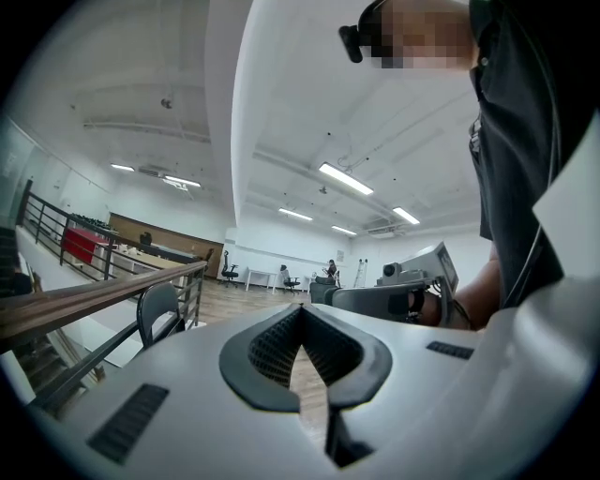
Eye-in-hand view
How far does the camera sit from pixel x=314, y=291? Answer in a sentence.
It's roughly 233 centimetres from the lens.
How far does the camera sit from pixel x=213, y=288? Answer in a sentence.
It's roughly 369 centimetres from the lens.
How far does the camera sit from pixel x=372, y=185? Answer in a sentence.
It's roughly 352 centimetres from the lens.
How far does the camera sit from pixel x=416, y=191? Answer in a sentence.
It's roughly 324 centimetres from the lens.
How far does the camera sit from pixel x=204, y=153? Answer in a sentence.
It's roughly 288 centimetres from the lens.
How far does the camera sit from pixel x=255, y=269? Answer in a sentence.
It's roughly 540 centimetres from the lens.
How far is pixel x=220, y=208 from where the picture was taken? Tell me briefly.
Roughly 497 centimetres from the viewpoint.
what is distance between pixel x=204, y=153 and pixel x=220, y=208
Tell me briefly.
Approximately 242 centimetres.
